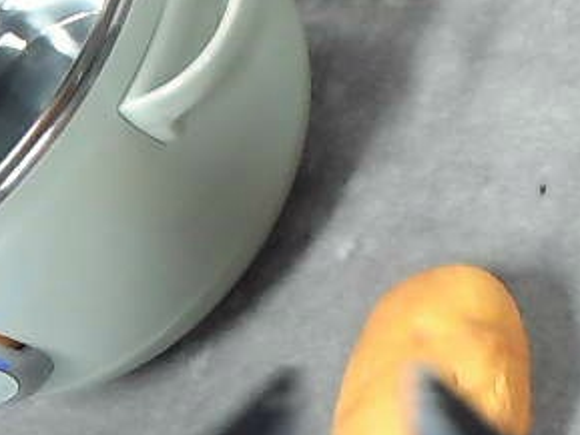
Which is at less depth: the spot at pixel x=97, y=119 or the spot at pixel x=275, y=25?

The spot at pixel x=97, y=119 is the nearer one.

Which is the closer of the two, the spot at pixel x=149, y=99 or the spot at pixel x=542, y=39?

The spot at pixel x=149, y=99 is closest.

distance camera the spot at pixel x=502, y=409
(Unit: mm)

It's 275 mm away.

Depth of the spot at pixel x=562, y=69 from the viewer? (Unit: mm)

Looks like 365 mm.

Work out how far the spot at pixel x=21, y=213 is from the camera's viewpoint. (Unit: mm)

It's roughly 299 mm from the lens.

